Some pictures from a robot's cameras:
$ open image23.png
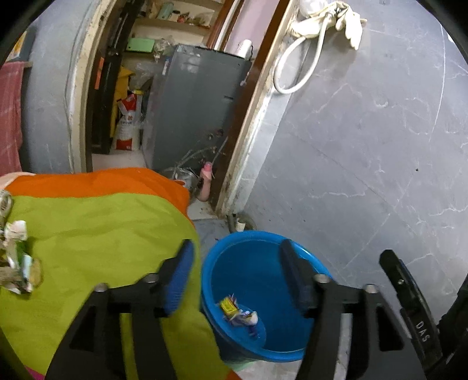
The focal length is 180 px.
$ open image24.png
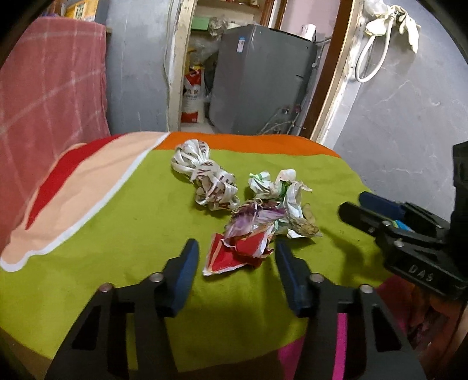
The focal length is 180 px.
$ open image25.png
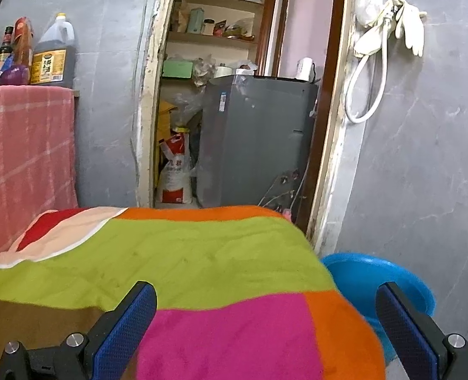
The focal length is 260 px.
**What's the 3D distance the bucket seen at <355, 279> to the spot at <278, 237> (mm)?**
Roughly 309 millimetres in a straight line.

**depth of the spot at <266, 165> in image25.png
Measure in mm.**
I'd say 1344 millimetres.

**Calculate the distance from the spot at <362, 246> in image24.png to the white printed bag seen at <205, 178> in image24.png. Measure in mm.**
The distance is about 169 millimetres.

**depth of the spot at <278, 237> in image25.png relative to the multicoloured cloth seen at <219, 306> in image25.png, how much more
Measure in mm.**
Around 140 millimetres deeper.

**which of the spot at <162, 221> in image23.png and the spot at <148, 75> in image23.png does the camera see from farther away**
It's the spot at <148, 75> in image23.png.

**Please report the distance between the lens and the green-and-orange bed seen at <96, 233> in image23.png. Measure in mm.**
Close to 135 millimetres.

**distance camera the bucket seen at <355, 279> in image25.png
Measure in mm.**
Looks like 556 millimetres.

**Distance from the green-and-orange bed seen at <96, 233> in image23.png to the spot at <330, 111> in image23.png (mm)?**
About 727 millimetres apart.

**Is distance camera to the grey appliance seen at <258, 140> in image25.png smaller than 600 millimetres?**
no

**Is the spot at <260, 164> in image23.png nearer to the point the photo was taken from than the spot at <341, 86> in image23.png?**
no

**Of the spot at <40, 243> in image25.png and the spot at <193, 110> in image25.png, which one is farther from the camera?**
The spot at <193, 110> in image25.png is more distant.

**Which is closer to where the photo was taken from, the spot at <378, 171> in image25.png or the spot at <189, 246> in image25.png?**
It looks like the spot at <189, 246> in image25.png is nearer.

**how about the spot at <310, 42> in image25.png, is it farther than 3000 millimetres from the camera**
no

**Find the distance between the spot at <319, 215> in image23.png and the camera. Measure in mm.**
It's about 617 millimetres away.

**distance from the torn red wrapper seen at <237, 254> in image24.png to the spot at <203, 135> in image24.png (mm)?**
They're about 189 millimetres apart.

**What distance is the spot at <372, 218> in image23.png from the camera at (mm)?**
The spot at <372, 218> in image23.png sits about 438 millimetres away.

